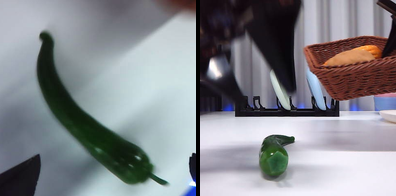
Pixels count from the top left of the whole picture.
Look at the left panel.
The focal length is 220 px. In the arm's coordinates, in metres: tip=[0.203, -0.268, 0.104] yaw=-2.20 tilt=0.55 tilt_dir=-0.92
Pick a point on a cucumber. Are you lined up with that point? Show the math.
Cucumber: at (88, 126)
Spot straight below the gripper: (105, 159)
Offset right in the image ≈ -0.014 m
Offset up in the image ≈ 0.028 m
Image right, in the arm's axes = (cos(yaw), sin(yaw)) = (cos(-2.20), sin(-2.20)) = (-0.589, -0.808)
Image up, in the arm's axes = (-sin(yaw), cos(yaw)) = (0.808, -0.589)
Move = offset right × image right + offset up × image up = -0.014 × (-0.589, -0.808) + 0.028 × (0.808, -0.589) = (0.031, -0.005) m
Goal = tip + move = (0.203, -0.268) + (0.031, -0.005) = (0.234, -0.273) m
Distance to move = √(0.031² + (-0.005)²) = 0.031 m
Lined up (within 0.02 m)? 0.031 ≥ 0.02, so no
